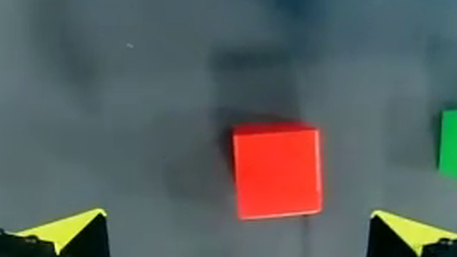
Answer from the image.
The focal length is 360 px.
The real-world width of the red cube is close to 1.1 inches.
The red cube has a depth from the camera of 4.6 inches.
